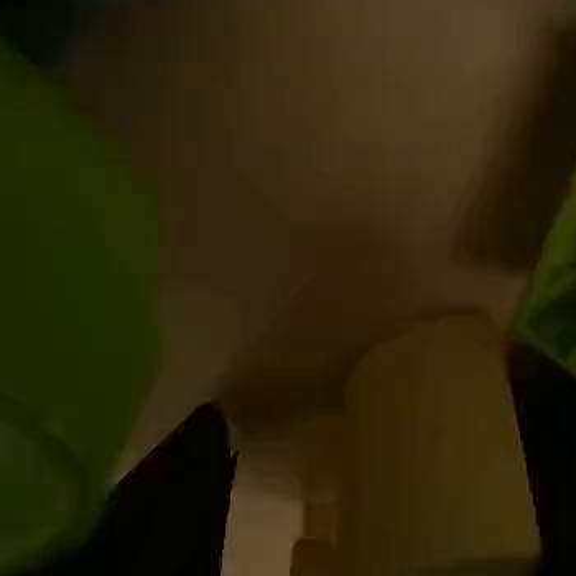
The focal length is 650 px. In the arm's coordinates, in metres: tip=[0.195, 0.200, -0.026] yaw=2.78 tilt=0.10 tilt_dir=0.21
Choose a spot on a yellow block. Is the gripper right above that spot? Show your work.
Yellow block: at (440, 459)
Spot straight below the gripper: (359, 433)
Offset right in the image ≈ 0.011 m
Offset up in the image ≈ 0.020 m (measured in the arm's xy plane; from this camera angle, the point appears below the landing spot)
Image right, in the arm's axes = (cos(yaw), sin(yaw)) = (cos(2.78), sin(2.78)) = (-0.935, 0.354)
Image up, in the arm's axes = (-sin(yaw), cos(yaw)) = (-0.354, -0.935)
Move = offset right × image right + offset up × image up = 0.011 × (-0.935, 0.354) + 0.020 × (-0.354, -0.935) = (-0.017, -0.015) m
Target = tip + move = (0.195, 0.200) + (-0.017, -0.015) = (0.178, 0.185) m
Distance to move = √((-0.017)² + (-0.015)²) = 0.023 m
Lined up (within 0.02 m)? 0.023 ≥ 0.02, so no
